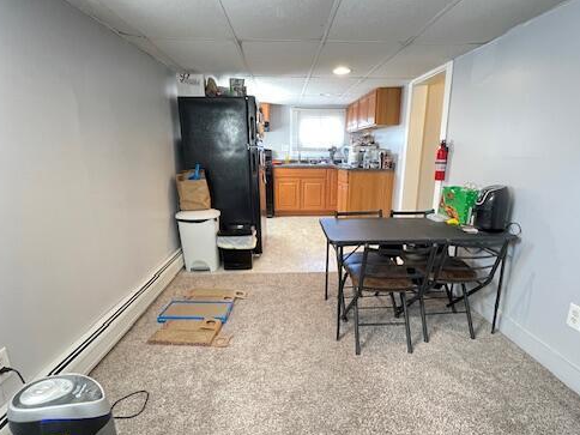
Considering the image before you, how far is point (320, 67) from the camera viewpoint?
10.3 feet

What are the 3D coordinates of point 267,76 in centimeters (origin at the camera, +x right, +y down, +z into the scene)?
(-23, -154, 358)

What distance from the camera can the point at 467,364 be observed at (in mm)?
1797

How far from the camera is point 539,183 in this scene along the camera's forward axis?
5.95 feet

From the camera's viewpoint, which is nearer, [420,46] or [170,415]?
[170,415]

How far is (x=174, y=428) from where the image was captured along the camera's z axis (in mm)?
1445

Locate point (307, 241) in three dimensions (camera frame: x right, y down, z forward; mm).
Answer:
(252, 332, 4285)

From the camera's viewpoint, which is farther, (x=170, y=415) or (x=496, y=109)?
(x=496, y=109)

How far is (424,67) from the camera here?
3.05 meters

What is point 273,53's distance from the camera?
2667 mm

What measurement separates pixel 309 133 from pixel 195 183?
3.63 metres

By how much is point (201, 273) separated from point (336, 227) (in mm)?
1712

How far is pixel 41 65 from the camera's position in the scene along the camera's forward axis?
63.6 inches

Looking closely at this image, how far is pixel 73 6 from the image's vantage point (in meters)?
1.86

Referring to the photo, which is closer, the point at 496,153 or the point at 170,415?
the point at 170,415

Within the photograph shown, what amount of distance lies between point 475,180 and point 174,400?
2.51 metres

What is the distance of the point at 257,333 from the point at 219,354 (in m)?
0.29

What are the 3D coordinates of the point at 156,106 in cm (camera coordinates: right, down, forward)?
(-117, -98, 296)

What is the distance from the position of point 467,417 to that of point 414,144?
10.6ft

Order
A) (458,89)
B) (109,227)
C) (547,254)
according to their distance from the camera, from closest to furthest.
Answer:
(547,254)
(109,227)
(458,89)

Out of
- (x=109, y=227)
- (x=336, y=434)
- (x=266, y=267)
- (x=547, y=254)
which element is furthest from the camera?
(x=266, y=267)

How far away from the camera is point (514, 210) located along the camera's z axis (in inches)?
79.1

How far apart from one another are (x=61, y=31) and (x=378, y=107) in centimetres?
345
